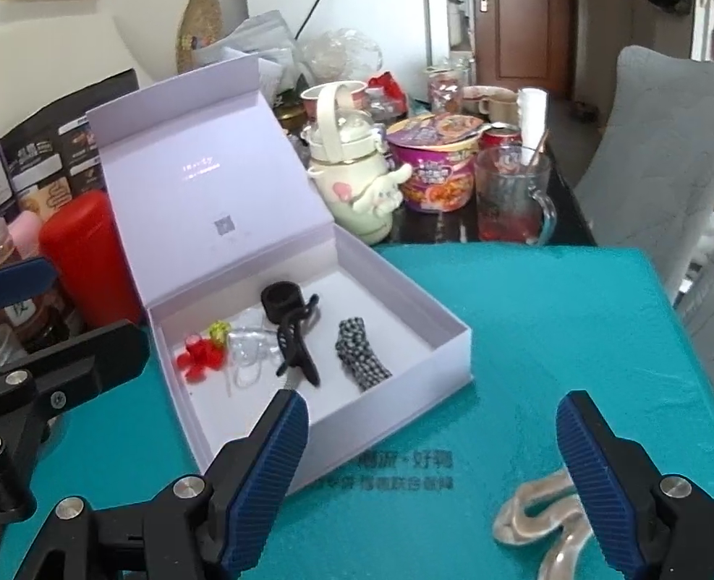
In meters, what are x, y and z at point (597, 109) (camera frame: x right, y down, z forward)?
(1.872, -1.453, 2.956)

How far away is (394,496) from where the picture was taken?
0.941 ft

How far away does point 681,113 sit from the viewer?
0.583m

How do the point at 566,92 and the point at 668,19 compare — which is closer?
the point at 668,19

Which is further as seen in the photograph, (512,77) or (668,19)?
(512,77)

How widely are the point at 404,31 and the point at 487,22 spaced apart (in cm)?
298.3

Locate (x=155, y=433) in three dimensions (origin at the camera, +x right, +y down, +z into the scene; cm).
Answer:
(-18.6, 12.7, 35.9)

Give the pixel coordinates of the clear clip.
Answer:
[547, 529]

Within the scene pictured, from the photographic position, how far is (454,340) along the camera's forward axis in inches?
12.52

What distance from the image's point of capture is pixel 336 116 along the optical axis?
459 mm

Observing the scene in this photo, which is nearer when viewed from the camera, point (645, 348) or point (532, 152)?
point (645, 348)

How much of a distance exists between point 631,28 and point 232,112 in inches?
115.55

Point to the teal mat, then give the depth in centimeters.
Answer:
[587, 333], 36.1 centimeters

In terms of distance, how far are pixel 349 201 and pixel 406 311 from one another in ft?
0.506

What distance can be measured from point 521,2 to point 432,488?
13.043 feet

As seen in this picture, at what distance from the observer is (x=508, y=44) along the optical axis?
10.777ft

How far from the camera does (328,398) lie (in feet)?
1.195

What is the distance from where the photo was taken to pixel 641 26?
6.512ft

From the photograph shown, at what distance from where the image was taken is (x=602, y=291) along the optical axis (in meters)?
0.390
